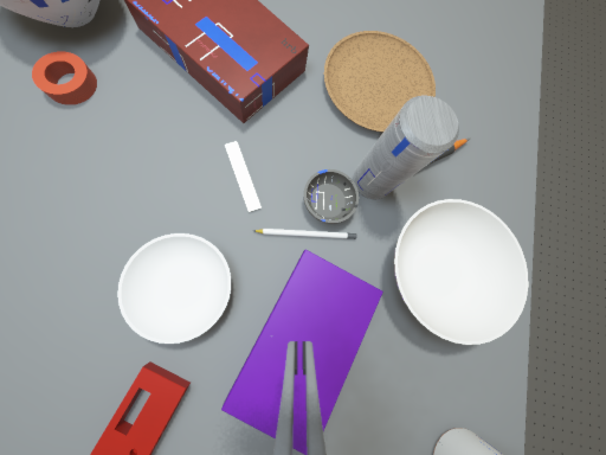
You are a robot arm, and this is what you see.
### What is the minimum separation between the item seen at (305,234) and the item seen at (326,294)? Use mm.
17 mm

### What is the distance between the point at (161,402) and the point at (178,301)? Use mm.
94 mm

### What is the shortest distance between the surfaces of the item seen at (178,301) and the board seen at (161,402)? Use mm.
29 mm

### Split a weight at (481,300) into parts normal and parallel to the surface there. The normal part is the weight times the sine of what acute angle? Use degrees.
43°

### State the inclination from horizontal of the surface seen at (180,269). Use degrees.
0°

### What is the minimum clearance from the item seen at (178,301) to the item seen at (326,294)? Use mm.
45 mm

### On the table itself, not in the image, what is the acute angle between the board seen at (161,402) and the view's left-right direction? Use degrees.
63°

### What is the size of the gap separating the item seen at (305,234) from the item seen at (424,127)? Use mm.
50 mm

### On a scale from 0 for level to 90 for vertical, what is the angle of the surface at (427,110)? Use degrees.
0°

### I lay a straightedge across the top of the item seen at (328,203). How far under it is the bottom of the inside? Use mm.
20 mm

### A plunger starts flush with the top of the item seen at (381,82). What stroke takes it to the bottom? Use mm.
10 mm

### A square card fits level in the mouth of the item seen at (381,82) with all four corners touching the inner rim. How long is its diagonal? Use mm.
153 mm

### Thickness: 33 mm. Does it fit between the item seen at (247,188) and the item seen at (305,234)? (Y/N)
N

